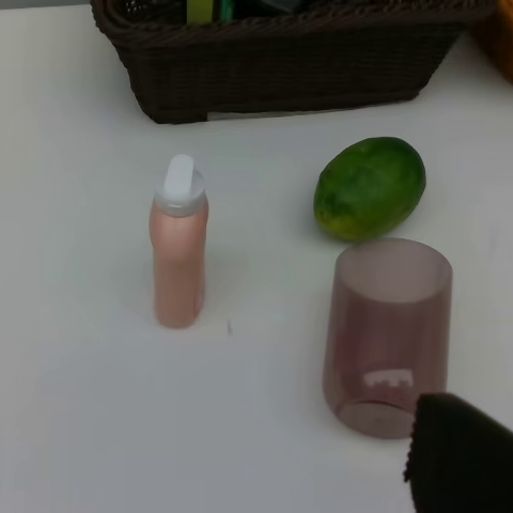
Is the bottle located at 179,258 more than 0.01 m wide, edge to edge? Yes
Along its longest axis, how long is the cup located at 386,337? It comes to about 0.109 m.
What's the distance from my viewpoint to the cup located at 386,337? Estimated at 0.337 m.
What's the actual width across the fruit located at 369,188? Looks like 0.077 m.
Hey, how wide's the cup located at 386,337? The cup located at 386,337: about 0.062 m.
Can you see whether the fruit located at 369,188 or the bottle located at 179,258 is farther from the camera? The fruit is further away.
